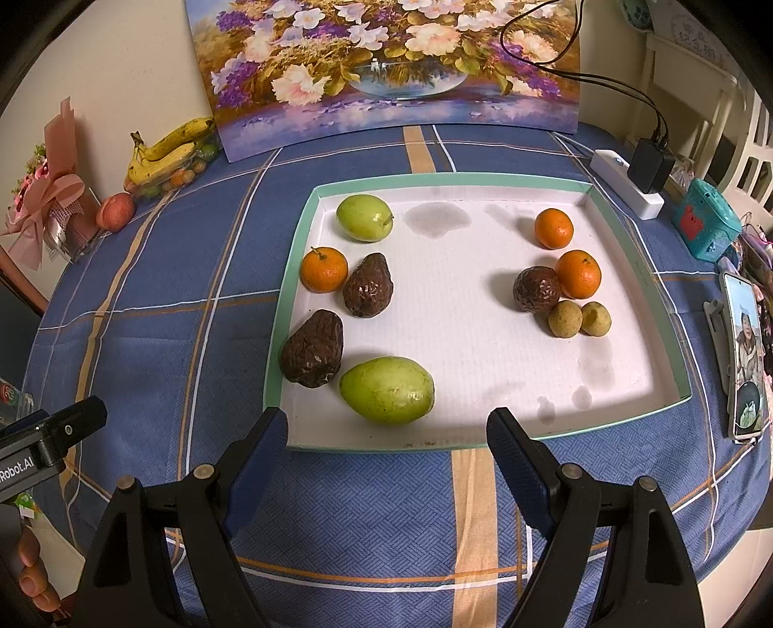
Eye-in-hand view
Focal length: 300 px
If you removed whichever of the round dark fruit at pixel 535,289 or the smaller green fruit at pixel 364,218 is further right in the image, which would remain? the smaller green fruit
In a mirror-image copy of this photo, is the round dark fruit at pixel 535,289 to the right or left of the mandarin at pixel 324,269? left
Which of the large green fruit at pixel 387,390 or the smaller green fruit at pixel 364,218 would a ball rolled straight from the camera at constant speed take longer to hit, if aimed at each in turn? the smaller green fruit
